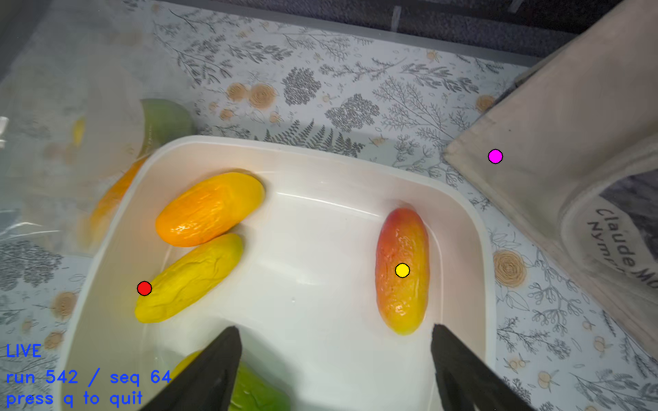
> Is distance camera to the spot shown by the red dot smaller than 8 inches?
No.
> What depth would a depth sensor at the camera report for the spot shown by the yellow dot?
Roughly 8.9 inches.
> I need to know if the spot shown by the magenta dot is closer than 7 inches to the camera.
No.
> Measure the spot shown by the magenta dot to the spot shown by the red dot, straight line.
My estimate is 16.2 inches.
